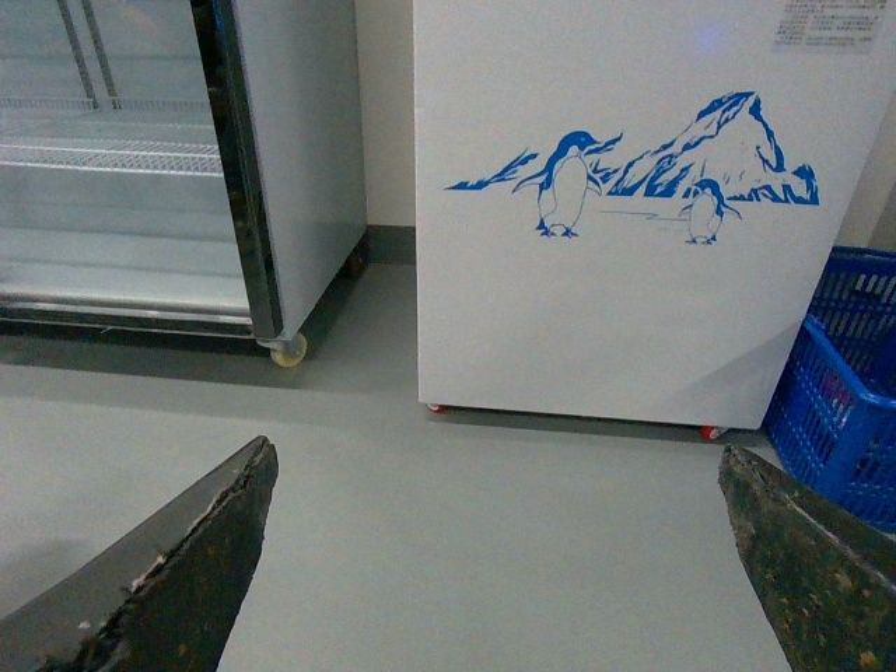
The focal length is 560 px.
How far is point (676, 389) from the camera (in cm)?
79.5
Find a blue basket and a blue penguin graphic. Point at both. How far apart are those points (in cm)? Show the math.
Blue basket: at (832, 412), depth ≈ 70.0 cm
Blue penguin graphic: at (564, 181), depth ≈ 65.4 cm
Difference in the image plane ≈ 44.5 cm
Depth difference = 70.0 - 65.4 = 4.6 cm
Straight-line distance = sqrt(difference in the image plane^2 + depth difference^2) = sqrt(44.5^2 + 4.6^2) = 44.7 cm
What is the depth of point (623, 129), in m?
0.61
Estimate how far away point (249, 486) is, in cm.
8.7
